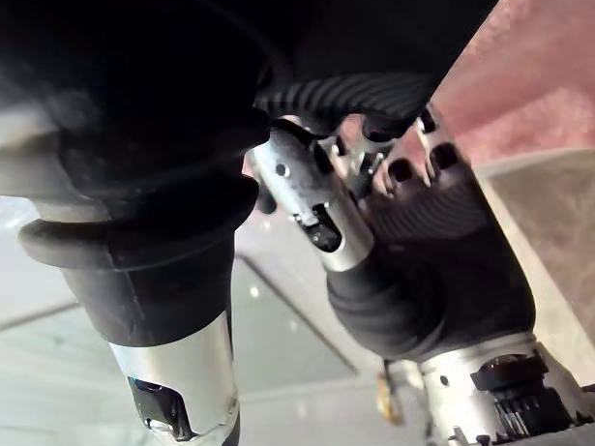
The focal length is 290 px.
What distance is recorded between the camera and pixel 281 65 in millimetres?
60

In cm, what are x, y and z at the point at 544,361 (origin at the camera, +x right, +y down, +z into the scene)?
(14.3, 8.1, 16.9)

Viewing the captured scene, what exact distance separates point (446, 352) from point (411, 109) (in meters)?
0.155

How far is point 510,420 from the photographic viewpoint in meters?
0.162

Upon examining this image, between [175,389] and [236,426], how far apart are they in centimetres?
3.7

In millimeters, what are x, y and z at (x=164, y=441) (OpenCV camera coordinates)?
(-38, 63, 79)

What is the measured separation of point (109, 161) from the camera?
0.042 m

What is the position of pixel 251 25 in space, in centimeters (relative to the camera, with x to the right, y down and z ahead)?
(-0.8, -3.3, 4.9)

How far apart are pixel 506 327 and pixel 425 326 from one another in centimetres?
5.2

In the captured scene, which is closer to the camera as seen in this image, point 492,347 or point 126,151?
point 126,151

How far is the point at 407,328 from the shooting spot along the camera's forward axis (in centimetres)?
15.9

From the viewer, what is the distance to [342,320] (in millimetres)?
175

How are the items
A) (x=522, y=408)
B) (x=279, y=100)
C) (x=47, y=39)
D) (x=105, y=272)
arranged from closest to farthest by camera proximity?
(x=47, y=39)
(x=105, y=272)
(x=279, y=100)
(x=522, y=408)

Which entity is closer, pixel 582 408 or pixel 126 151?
pixel 126 151

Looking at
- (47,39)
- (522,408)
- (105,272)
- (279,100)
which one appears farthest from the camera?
(522,408)

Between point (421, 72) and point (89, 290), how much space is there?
0.293 ft

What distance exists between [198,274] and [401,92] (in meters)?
0.068

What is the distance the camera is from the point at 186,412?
0.076m

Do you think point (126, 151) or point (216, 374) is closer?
point (126, 151)

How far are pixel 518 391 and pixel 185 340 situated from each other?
193mm

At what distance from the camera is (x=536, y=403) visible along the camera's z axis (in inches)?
6.33

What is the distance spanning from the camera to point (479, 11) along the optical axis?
2.50 inches

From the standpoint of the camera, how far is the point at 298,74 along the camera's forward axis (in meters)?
0.065
